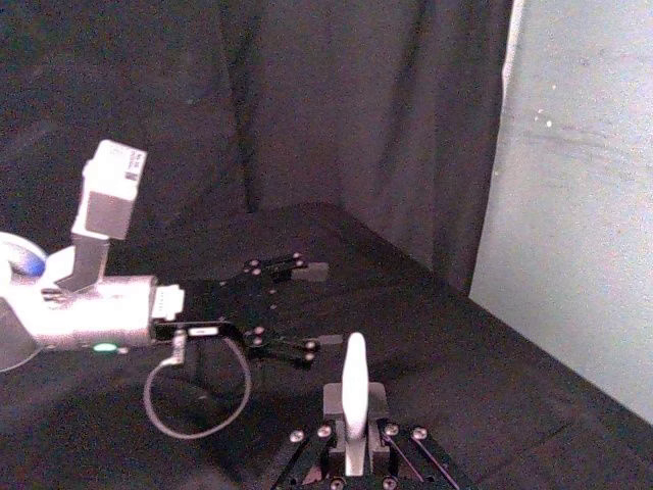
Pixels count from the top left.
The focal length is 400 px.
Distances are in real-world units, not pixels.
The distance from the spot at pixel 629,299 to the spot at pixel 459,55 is 50.8 centimeters.
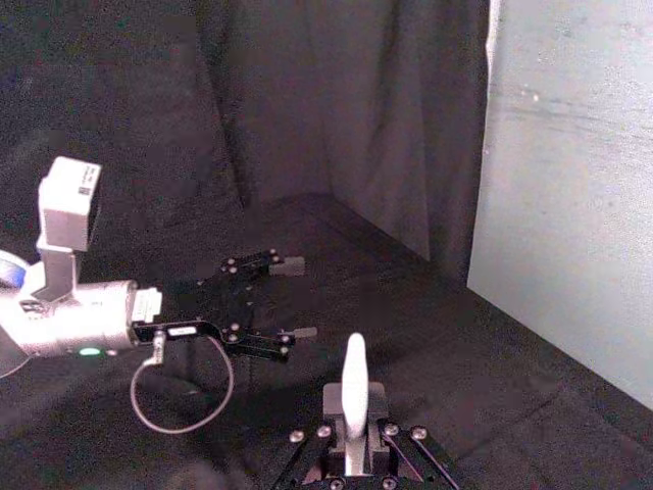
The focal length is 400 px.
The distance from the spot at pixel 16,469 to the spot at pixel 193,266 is 34.0 centimeters.
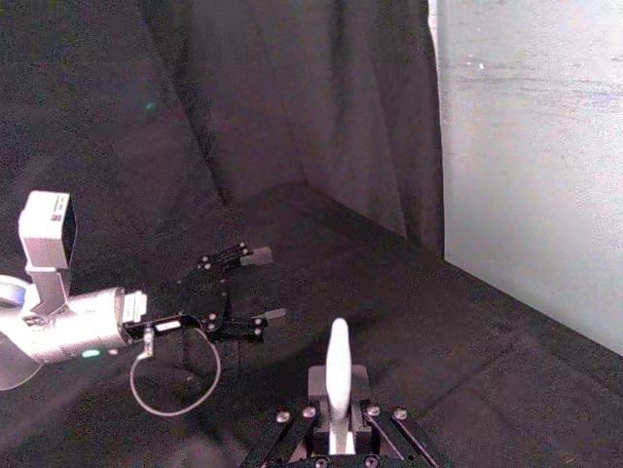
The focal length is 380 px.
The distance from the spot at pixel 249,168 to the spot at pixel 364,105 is 28.1 centimeters.
